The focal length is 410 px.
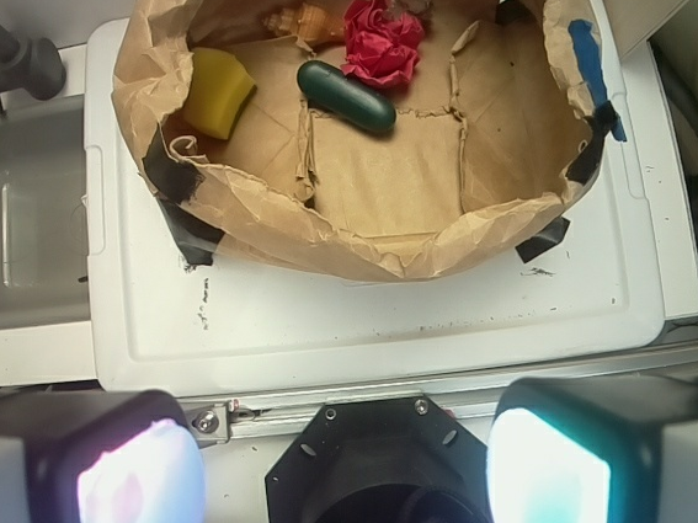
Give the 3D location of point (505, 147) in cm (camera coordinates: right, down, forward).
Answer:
(10.9, -8.0, 28.7)

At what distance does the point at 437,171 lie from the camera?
284mm

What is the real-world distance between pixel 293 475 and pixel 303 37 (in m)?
0.290

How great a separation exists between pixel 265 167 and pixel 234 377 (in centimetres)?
14.6

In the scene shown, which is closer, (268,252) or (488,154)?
(268,252)

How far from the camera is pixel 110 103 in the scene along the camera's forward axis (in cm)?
29.4

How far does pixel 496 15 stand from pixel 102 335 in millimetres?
366

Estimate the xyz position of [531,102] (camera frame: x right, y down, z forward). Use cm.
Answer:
(12.9, -11.2, 28.8)

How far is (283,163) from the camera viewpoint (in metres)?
0.282

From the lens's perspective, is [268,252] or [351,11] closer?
[268,252]

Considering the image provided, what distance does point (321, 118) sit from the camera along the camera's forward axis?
288mm

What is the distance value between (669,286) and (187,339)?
33.8cm

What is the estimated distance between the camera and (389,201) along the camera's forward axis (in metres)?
0.282

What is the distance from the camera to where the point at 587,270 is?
0.279 meters

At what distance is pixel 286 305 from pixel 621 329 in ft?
0.751

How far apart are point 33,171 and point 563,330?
453mm

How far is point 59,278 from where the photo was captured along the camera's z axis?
0.329 metres

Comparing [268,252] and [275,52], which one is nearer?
[268,252]

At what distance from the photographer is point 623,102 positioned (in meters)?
0.294

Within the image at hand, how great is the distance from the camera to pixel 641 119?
293 mm

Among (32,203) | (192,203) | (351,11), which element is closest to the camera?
(192,203)

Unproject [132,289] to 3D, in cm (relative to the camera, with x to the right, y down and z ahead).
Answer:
(-15.3, 2.0, 27.6)

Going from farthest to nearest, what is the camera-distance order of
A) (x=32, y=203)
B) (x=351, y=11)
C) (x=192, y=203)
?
(x=32, y=203) → (x=351, y=11) → (x=192, y=203)
